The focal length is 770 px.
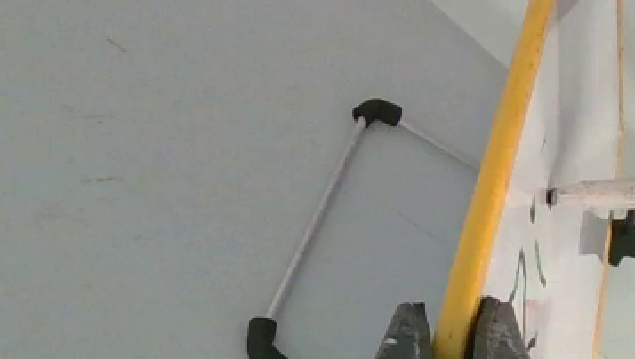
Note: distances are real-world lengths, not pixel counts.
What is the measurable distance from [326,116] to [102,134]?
105 millimetres

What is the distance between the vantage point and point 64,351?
288 millimetres

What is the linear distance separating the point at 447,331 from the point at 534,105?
7.4 cm

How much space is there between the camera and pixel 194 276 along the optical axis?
0.319m

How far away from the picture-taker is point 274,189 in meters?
0.355

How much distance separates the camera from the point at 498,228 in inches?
5.79

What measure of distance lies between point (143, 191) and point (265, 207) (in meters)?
0.051

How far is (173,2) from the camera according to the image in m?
0.389

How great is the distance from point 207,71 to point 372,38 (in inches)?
3.98

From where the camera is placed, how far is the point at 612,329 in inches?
15.15

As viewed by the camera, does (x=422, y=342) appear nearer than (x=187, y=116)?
Yes

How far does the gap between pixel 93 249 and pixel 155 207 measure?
31mm

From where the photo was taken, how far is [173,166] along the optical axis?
34.2cm

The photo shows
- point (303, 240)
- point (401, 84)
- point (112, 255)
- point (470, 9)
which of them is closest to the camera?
point (112, 255)

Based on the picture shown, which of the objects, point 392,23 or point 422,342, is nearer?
point 422,342

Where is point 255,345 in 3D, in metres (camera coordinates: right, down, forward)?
(-0.023, 0.066, 0.309)

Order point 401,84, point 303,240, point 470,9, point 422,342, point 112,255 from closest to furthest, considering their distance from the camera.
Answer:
point 422,342 → point 112,255 → point 303,240 → point 401,84 → point 470,9

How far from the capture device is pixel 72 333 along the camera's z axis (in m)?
0.292

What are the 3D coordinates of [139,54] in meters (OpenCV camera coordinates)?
(-0.076, -0.055, 0.367)

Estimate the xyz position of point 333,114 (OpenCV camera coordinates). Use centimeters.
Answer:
(1.0, -3.2, 39.0)

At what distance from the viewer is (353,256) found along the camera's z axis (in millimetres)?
350

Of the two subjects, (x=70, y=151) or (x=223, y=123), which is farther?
(x=223, y=123)

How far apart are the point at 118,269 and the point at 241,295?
4.7 centimetres
